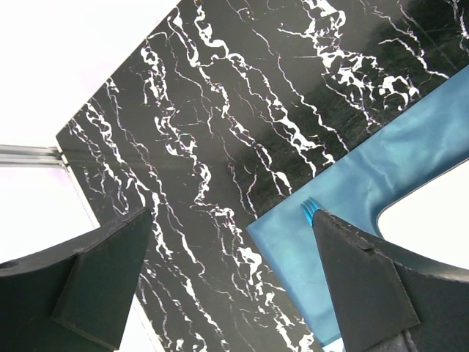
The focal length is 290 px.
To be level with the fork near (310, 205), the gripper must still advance 0.146 m.
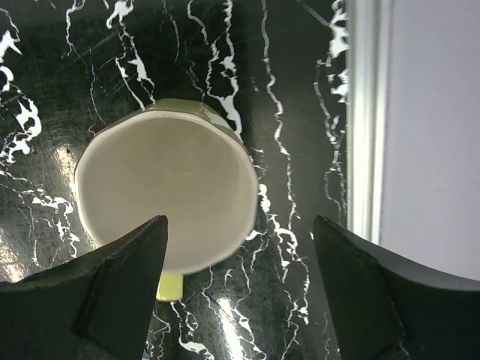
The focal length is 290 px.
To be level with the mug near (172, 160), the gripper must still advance 0.087 m.
